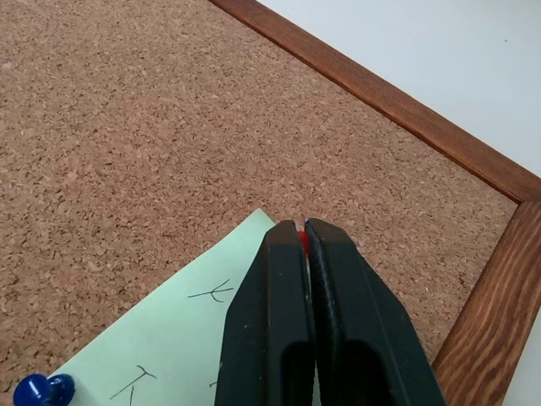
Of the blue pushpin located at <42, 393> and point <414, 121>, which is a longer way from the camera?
Looks like point <414, 121>.
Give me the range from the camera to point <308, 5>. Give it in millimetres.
It's 205 millimetres away.
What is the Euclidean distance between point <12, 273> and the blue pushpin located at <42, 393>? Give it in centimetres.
My estimate is 3.8 centimetres.
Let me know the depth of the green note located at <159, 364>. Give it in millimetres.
Roughly 91 millimetres from the viewpoint.
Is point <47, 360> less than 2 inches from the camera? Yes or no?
No
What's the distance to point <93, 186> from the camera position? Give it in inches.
The depth is 4.5 inches.
